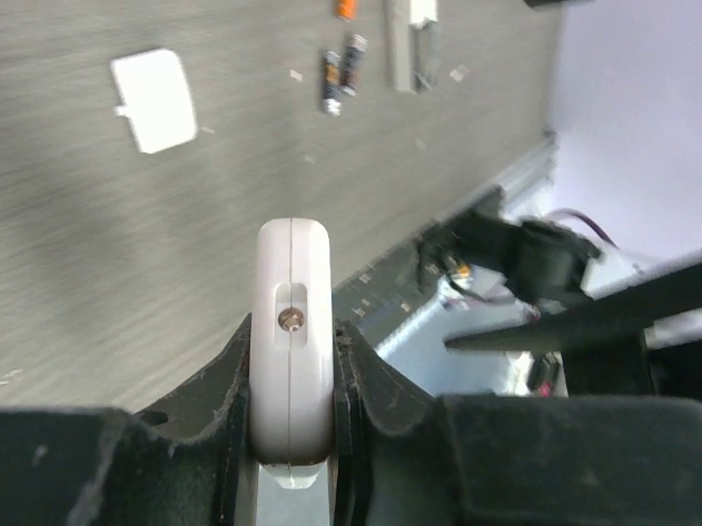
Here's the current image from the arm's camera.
### Estimate the distance between the camera and the spot at <119, 83>.
9.2 in

### Tell me how far into the scene the white bar located at <402, 47> sits, measured from the camera.
15.5 in

### How much distance separates the camera from the spot at <547, 45>?
26.2 in

